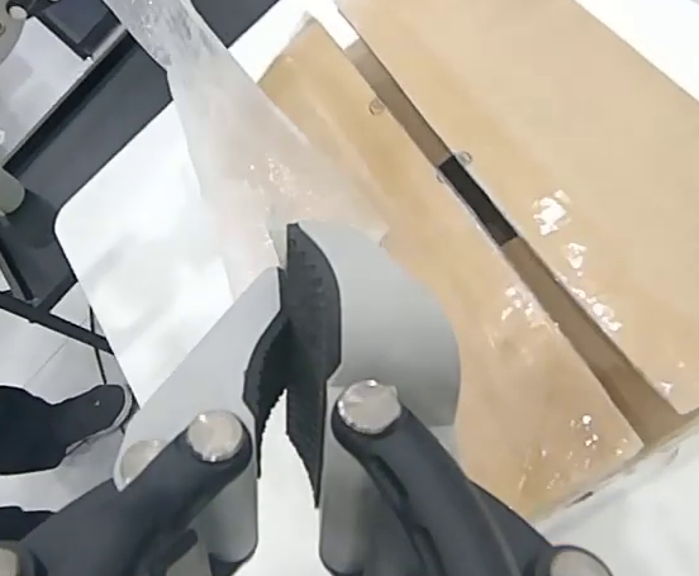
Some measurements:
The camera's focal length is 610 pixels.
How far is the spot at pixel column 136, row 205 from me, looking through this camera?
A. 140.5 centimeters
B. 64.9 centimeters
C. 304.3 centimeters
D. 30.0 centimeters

B.

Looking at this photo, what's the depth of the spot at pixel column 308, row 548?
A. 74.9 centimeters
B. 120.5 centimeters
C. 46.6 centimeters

C.

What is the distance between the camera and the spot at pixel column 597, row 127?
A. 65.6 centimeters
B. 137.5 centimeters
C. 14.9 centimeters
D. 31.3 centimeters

D.

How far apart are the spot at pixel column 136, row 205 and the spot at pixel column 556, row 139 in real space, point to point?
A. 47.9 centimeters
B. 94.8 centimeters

A.

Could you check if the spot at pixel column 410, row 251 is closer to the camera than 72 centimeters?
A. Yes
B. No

A.

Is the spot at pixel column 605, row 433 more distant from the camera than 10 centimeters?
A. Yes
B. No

A.

